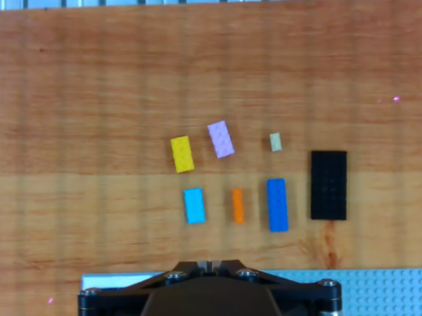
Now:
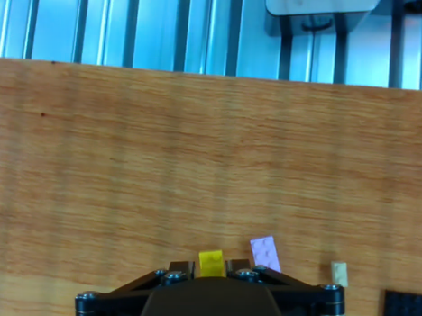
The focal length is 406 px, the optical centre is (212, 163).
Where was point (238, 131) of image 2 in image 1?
[192, 46]
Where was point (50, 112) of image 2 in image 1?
[47, 48]
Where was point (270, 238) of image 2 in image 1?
[222, 122]
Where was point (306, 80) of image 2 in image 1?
[240, 0]
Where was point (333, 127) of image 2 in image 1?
[263, 34]
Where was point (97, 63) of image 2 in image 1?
[79, 5]
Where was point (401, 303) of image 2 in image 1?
[324, 159]
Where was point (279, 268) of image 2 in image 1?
[231, 143]
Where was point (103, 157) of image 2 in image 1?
[91, 77]
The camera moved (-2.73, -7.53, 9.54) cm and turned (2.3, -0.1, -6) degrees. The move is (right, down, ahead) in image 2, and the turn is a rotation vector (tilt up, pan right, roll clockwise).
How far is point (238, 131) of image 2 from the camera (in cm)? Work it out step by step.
Same point in image 1: (192, 46)
Lens distortion: small
With the camera's turn undone = (192, 46) rotated by (-2.3, 0.1, 6) degrees = (204, 62)
Shift in y = 62 − 131 = -69 px
Pixels from centre = 62 − 163 = -101 px
Depth = (focal length × move down − pixels from centre × move ahead) / shift = (406 × (-7.53) − (-101) × 9.54) / (-69) = (-3057.18 − (-963.54)) / (-69) = -2093.64 / (-69) = 30.3 cm
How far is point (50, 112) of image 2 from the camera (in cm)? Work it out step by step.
Same point in image 1: (47, 48)
Lens distortion: small
With the camera's turn undone = (47, 48) rotated by (-2.3, 0.1, 6) degrees = (62, 49)
Shift in y = 49 − 112 = -63 px
Pixels from centre = 49 − 163 = -114 px
Depth = (focal length × move down − pixels from centre × move ahead) / shift = (406 × (-7.53) − (-114) × 9.54) / (-63) = (-3057.18 − (-1087.56)) / (-63) = -1969.62 / (-63) = 31.3 cm
